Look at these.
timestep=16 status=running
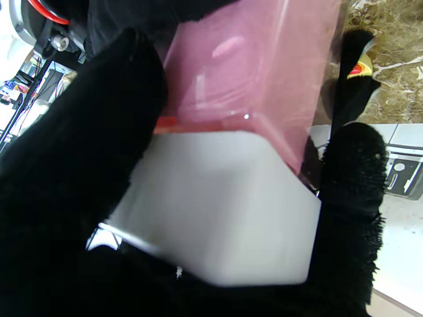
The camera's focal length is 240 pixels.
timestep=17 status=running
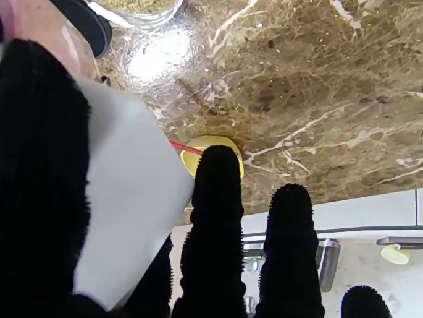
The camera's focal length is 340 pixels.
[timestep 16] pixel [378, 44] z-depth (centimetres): 36.9
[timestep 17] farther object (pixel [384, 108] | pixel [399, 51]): pixel [384, 108]
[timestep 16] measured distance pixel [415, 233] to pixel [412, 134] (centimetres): 24.1
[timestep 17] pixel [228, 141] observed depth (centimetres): 50.6
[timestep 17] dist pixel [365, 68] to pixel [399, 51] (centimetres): 3.3
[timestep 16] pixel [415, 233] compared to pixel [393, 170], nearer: pixel [415, 233]
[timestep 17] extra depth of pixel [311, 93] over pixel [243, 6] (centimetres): 7.8
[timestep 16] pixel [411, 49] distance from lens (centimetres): 35.5
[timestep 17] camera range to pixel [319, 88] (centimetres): 39.8
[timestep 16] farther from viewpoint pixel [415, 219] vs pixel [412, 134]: pixel [412, 134]
